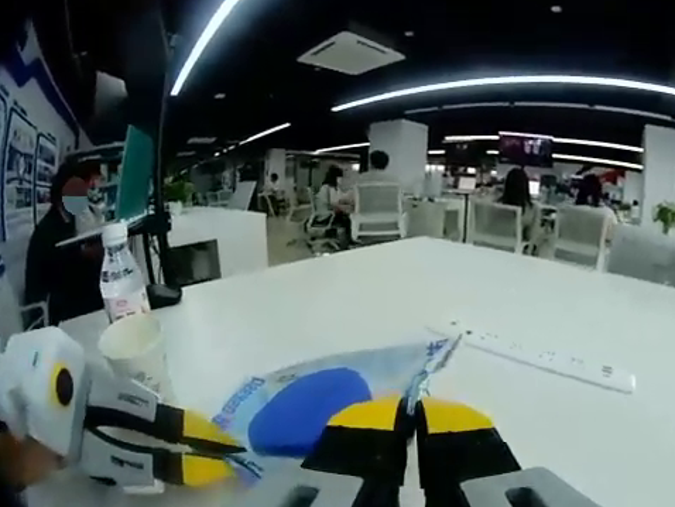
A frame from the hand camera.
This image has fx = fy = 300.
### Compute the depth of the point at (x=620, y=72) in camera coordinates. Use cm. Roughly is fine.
184 centimeters or so.

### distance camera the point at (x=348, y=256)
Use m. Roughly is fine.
The camera is 0.84 meters from the point at (x=348, y=256).

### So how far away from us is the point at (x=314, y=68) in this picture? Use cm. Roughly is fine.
It's roughly 366 centimeters from the lens.

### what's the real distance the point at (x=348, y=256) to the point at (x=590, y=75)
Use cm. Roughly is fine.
Best guess: 403 centimeters.

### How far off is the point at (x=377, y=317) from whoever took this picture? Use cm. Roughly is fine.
Its depth is about 46 centimeters.

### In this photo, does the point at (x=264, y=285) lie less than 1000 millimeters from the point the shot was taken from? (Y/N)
Y

